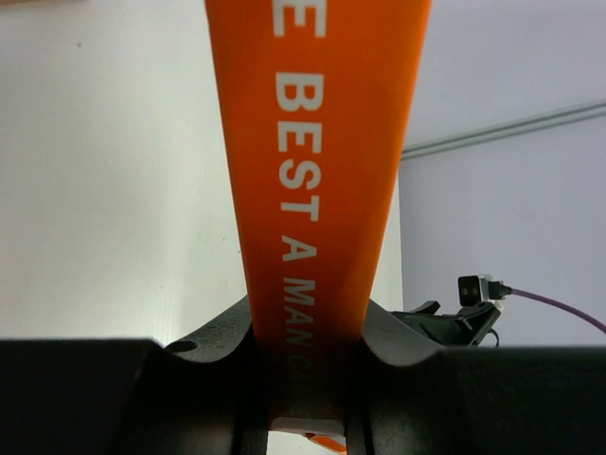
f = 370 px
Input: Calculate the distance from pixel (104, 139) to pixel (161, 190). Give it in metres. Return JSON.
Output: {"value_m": 0.069}
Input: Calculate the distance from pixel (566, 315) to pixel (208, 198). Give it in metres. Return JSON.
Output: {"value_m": 0.758}
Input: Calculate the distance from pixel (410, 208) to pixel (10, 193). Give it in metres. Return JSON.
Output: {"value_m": 0.887}
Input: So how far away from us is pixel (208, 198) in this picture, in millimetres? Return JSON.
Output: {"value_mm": 428}
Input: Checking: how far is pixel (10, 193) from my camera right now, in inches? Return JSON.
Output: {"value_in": 10.6}
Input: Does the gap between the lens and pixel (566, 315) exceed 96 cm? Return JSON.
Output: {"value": false}
